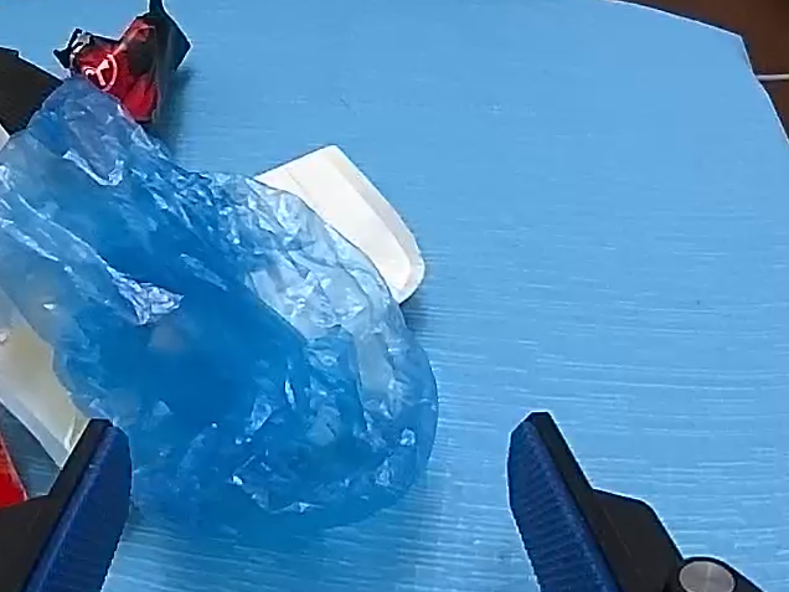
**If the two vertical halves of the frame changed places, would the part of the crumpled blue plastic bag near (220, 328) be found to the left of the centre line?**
no

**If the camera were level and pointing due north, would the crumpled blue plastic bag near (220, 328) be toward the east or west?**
west

